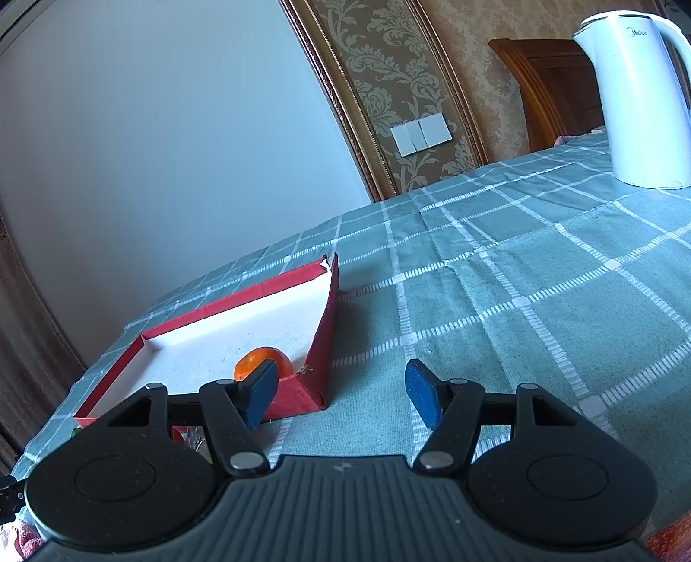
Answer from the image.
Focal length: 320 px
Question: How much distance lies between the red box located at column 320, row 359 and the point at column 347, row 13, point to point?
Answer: Roughly 94.5 centimeters.

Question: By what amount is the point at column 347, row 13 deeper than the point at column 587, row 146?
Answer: Roughly 18.7 centimeters.

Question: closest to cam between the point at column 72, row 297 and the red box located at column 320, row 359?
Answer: The red box located at column 320, row 359.

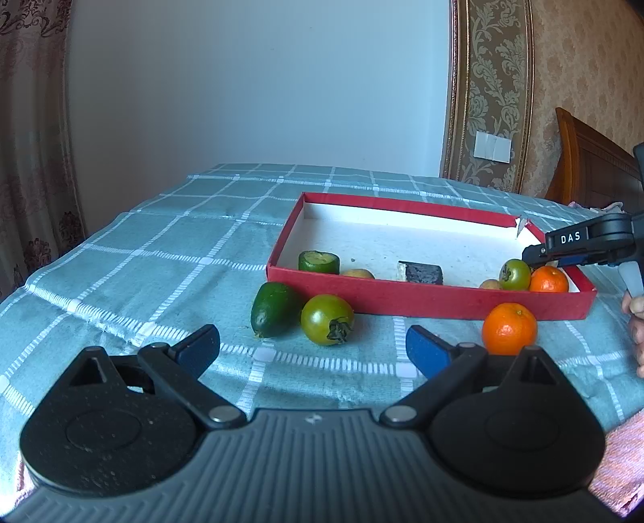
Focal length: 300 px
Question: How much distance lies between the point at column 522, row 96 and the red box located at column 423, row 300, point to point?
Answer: Roughly 106.8 centimeters.

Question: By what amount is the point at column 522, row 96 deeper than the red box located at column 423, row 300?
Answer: Roughly 56.5 centimeters.

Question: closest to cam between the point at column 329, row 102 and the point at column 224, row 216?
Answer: The point at column 224, row 216.

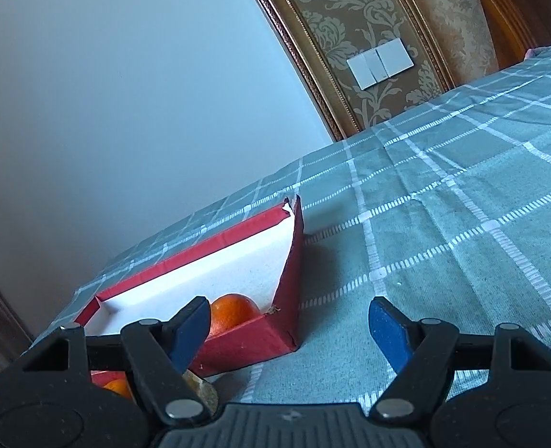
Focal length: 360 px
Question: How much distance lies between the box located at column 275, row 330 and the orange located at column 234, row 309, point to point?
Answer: Roughly 4.1 centimeters.

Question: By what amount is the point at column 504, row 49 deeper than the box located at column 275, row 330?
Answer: Roughly 62.5 centimeters.

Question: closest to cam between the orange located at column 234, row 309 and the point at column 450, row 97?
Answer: The orange located at column 234, row 309.

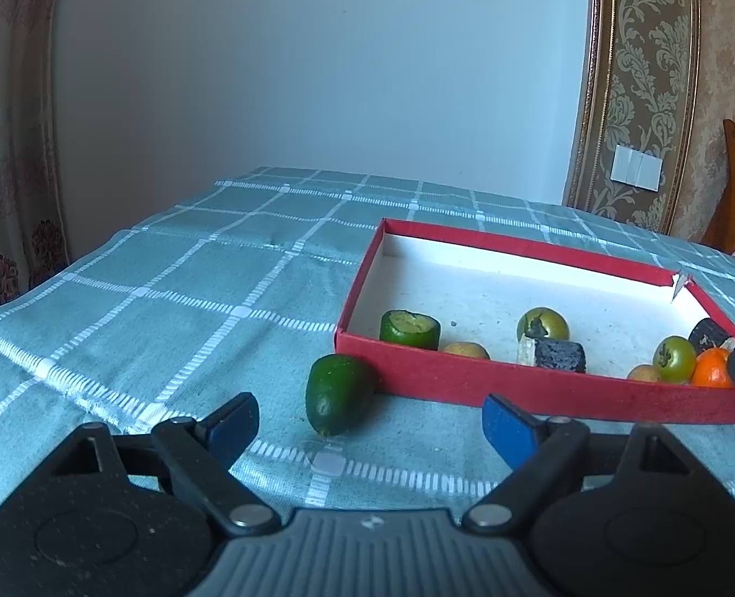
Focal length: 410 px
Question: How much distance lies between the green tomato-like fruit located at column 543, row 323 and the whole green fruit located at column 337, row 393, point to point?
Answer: Roughly 12.9 centimeters.

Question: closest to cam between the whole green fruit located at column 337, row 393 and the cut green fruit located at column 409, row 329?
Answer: The whole green fruit.

